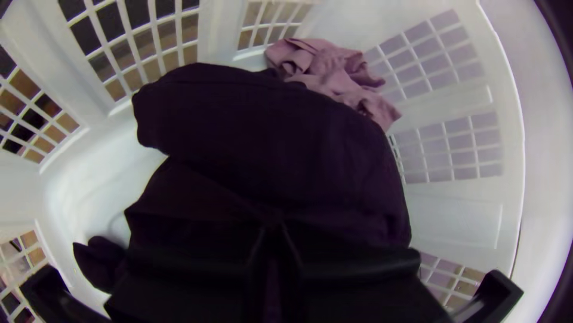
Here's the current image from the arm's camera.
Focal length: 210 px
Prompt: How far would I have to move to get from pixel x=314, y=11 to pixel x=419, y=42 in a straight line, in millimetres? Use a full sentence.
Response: A string stretched from pixel x=314, y=11 to pixel x=419, y=42 would measure 129 millimetres.

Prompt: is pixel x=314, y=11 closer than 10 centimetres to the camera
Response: No

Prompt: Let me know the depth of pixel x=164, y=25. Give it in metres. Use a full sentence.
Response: The z-distance from the camera to pixel x=164, y=25 is 0.12 metres.

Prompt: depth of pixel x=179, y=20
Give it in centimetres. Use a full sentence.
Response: The camera sees pixel x=179, y=20 at a depth of 12 centimetres.

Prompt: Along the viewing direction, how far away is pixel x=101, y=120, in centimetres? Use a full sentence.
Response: Pixel x=101, y=120 has a depth from the camera of 16 centimetres.

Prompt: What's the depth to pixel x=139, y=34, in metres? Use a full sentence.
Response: The range from the camera to pixel x=139, y=34 is 0.11 metres.

